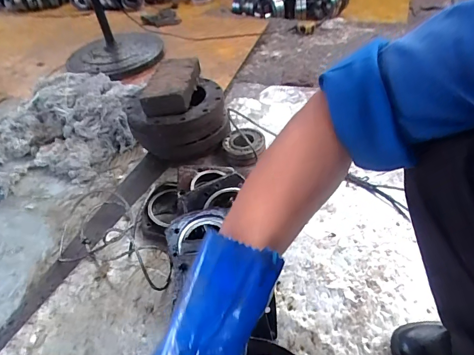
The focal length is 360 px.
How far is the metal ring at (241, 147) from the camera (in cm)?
99.2
